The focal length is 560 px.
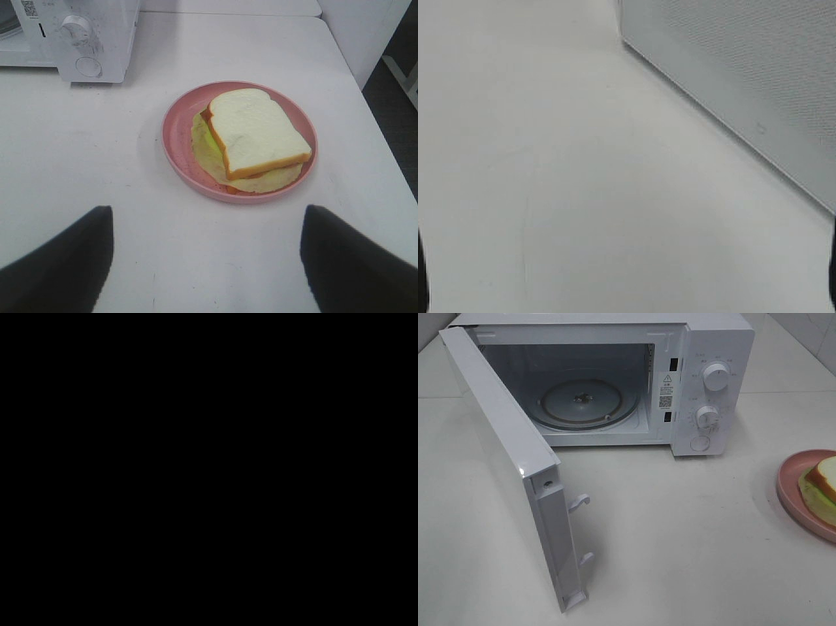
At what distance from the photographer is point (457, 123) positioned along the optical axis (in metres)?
0.487

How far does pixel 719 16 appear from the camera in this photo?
1.347 feet

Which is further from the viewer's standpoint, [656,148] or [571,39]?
[571,39]

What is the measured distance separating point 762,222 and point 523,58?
270 millimetres

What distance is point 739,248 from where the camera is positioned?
0.413 metres

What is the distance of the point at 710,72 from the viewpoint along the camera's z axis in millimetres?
454

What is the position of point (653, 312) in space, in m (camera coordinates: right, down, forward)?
(0.018, 0.102, 0.384)

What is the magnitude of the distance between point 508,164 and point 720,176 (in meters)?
0.170

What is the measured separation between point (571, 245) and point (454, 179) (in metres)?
0.113

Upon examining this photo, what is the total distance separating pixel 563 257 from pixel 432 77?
0.229 metres

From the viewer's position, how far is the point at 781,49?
37.6 centimetres

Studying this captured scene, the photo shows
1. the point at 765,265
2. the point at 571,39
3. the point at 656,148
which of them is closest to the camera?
the point at 765,265

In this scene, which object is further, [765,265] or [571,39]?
[571,39]

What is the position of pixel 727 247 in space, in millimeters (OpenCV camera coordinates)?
(72, 64, 414)

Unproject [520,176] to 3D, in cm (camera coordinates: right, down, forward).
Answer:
(-8.5, 1.6, 45.1)

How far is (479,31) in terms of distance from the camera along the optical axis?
1.846ft

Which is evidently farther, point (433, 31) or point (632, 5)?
point (433, 31)

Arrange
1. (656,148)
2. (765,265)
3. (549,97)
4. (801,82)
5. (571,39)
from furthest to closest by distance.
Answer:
(571,39), (549,97), (656,148), (765,265), (801,82)

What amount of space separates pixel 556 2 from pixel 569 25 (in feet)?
0.139

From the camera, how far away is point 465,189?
0.444 metres

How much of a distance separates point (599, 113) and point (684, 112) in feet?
0.248

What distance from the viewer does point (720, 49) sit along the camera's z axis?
0.429 metres

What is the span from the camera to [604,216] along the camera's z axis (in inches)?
16.87
